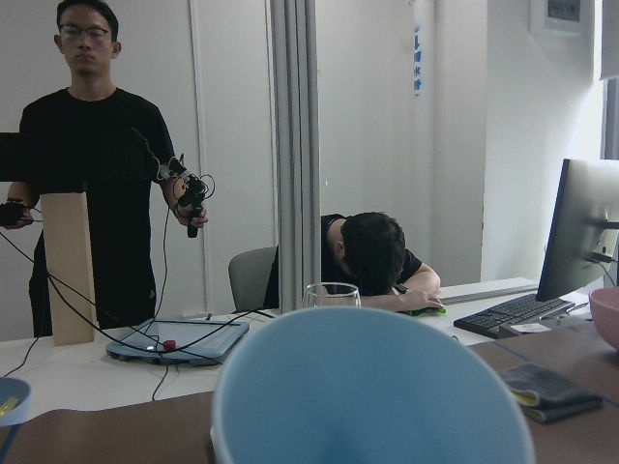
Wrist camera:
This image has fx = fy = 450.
Operator: Find the difference in distance from the camera, the surface at 446,200 versus the surface at 576,302. Give it in centimeters. Roughly is fine. Don't use digits.
Robot: One hundred twenty-one centimetres
Operator: Estimate the distance from the camera to the surface at 590,171. Give it in centimeters. Roughly is fine. Don't use digits.
Robot: One hundred four centimetres
Operator: From the camera, how far is the surface at 451,55 in centimeters? Roughly is fine. Don't use digits.
Robot: Two hundred forty-eight centimetres
Operator: Please report the distance between the lens and the surface at 298,202. Give it in centimeters. Roughly is fine. Don't use digits.
Robot: Sixty-nine centimetres
Operator: Depth of the surface at 14,436 from the viewer in centimeters? Roughly is fine. Don't use digits.
Robot: Fifty-seven centimetres
